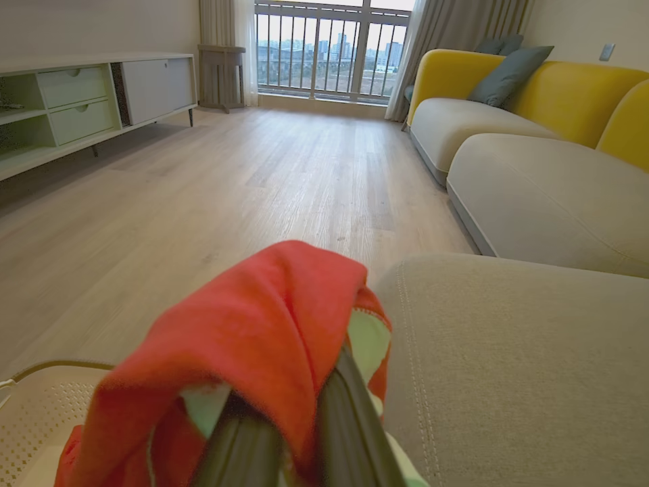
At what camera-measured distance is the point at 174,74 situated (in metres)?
2.213

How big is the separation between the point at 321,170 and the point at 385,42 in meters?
2.582

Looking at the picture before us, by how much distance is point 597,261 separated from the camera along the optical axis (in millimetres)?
697

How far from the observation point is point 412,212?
5.201ft

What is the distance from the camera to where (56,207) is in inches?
51.31

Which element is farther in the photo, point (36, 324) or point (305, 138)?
point (305, 138)

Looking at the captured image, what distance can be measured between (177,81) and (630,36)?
107.06 inches

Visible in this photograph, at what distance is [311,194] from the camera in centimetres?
166.4

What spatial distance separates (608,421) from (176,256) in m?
1.101

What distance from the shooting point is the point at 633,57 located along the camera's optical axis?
180.1 cm

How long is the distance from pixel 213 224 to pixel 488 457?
1214mm

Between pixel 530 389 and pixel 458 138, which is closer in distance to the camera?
pixel 530 389

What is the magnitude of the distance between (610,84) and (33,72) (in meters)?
2.398

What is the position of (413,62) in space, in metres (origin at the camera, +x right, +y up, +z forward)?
(0.905, 1.846, 3.469)

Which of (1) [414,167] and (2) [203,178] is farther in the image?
(1) [414,167]

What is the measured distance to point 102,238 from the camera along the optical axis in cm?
114.0

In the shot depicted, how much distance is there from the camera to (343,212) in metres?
1.519

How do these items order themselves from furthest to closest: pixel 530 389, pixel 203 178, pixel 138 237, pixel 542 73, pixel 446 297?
pixel 542 73 > pixel 203 178 > pixel 138 237 > pixel 446 297 > pixel 530 389

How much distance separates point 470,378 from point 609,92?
70.24 inches

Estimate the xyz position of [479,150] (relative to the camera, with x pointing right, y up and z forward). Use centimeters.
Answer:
(60.9, 36.6, 136.4)

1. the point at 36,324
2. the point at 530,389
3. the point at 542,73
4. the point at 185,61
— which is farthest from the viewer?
the point at 185,61

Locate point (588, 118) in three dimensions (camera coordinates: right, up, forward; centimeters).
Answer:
(119.0, 56.7, 157.2)

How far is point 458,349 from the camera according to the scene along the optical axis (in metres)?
0.362
